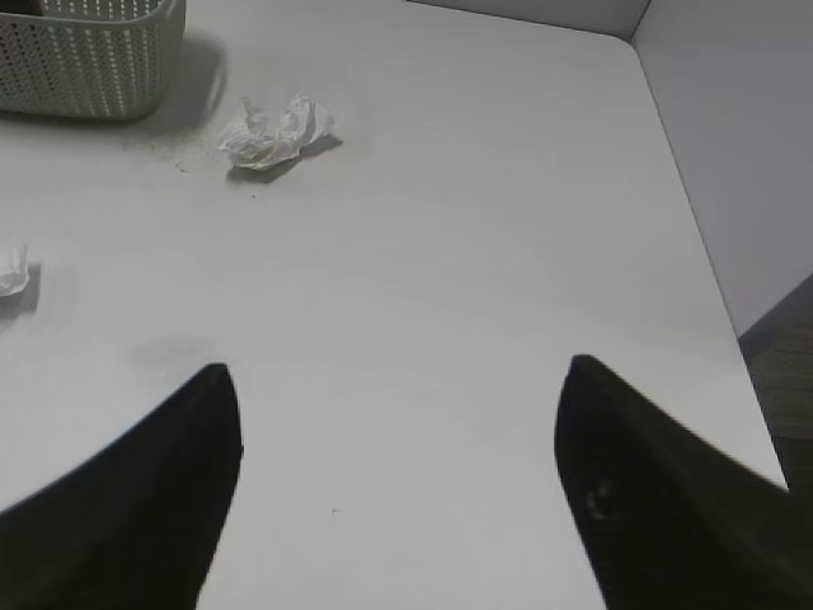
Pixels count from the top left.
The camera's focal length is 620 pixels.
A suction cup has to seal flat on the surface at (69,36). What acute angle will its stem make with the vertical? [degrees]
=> 87 degrees
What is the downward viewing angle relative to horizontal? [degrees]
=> 54 degrees
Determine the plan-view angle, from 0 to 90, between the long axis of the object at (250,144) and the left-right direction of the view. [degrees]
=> 49 degrees
